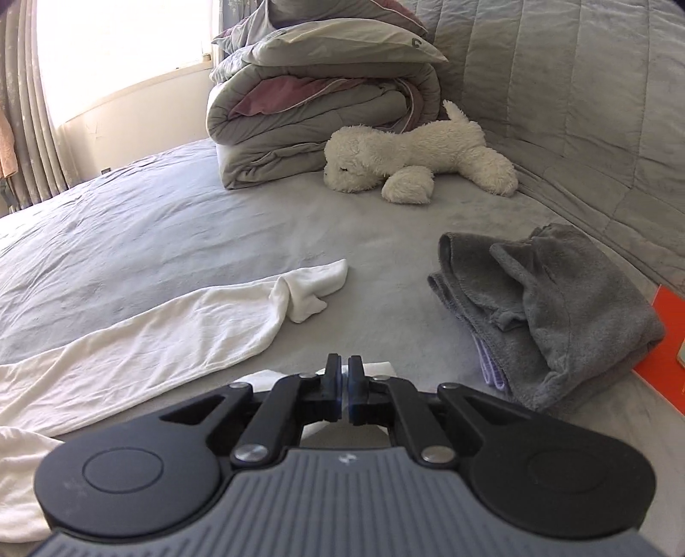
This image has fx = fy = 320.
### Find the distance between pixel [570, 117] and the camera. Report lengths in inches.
14.6 in

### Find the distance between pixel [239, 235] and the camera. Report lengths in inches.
16.9 in

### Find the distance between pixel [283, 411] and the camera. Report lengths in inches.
2.9 in

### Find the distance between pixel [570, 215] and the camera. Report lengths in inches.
14.6 in

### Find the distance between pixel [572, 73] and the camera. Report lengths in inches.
13.2 in

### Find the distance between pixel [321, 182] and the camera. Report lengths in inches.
21.9 in

